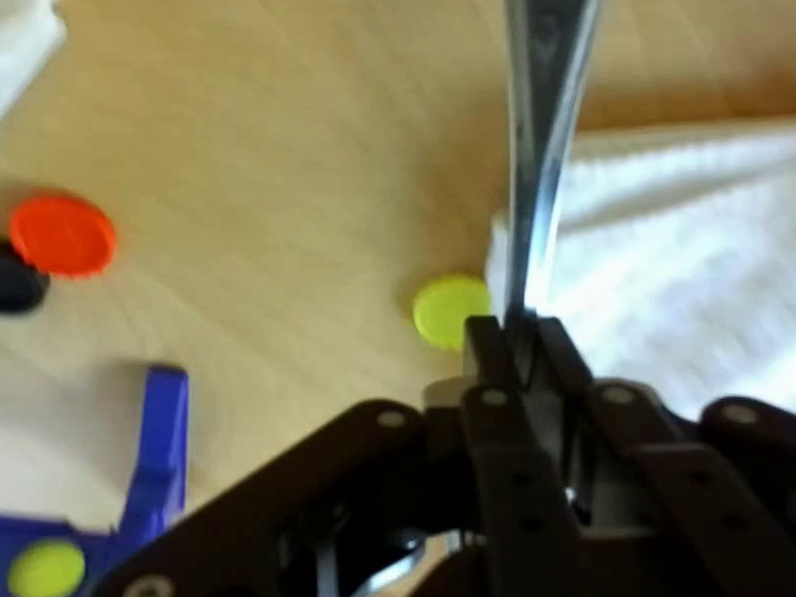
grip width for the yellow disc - 1.0 inches
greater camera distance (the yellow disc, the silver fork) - The yellow disc
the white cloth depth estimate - 8.7 inches
